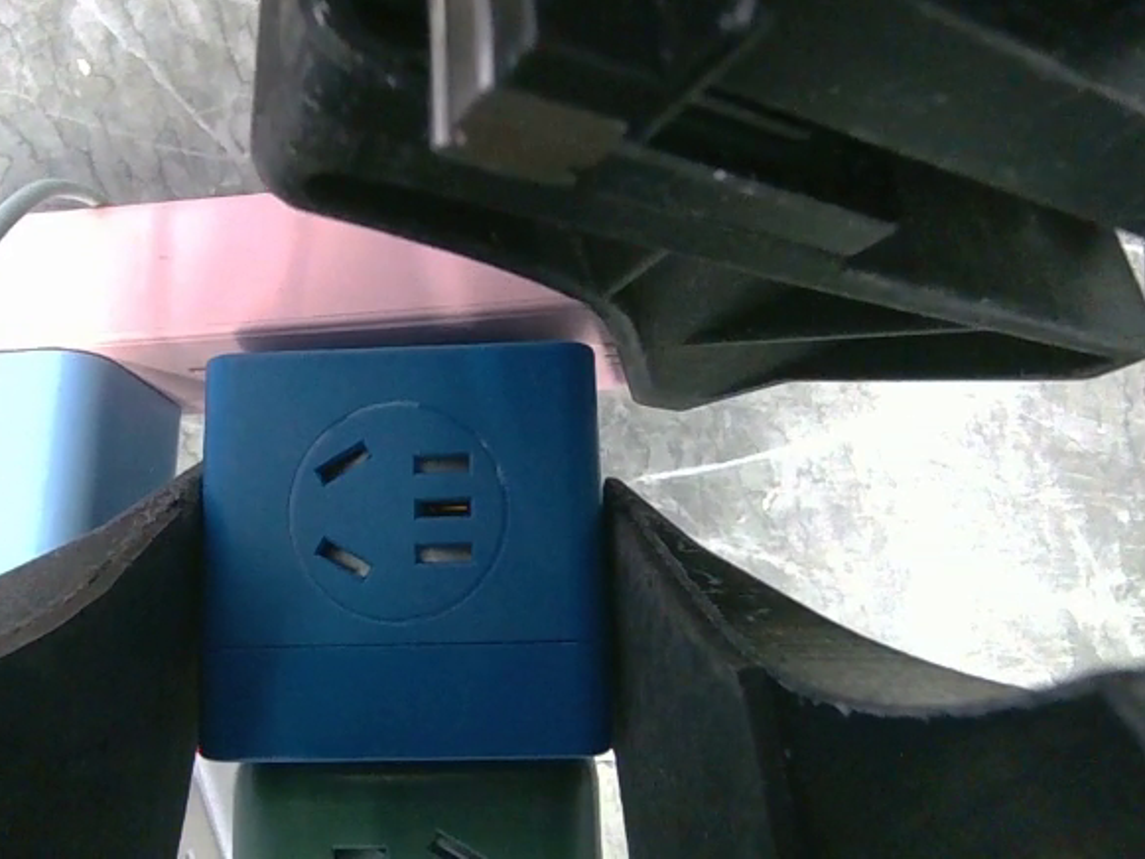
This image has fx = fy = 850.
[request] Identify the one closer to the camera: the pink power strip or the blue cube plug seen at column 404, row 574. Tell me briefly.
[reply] The blue cube plug, it seems.
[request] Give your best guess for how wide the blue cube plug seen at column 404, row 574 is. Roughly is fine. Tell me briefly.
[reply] The blue cube plug seen at column 404, row 574: about 2 in.
